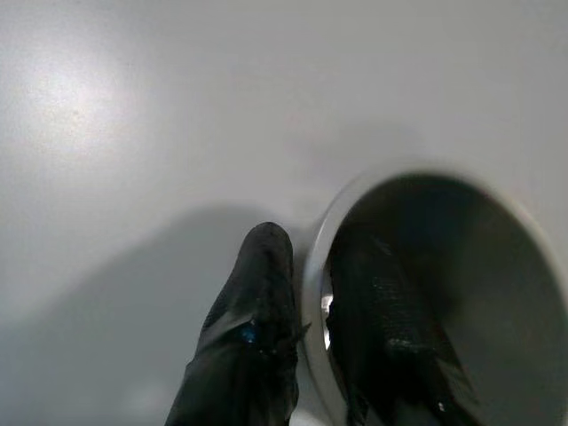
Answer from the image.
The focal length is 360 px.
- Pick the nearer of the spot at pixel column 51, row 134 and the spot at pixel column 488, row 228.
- The spot at pixel column 488, row 228, I think.
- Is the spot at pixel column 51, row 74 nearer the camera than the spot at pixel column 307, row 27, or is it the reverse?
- It's the spot at pixel column 51, row 74.
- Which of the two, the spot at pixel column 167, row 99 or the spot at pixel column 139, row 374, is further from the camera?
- The spot at pixel column 167, row 99 is more distant.
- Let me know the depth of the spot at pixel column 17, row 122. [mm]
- Roughly 135 millimeters from the viewpoint.
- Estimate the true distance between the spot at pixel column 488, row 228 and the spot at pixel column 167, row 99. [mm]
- About 131 millimeters.
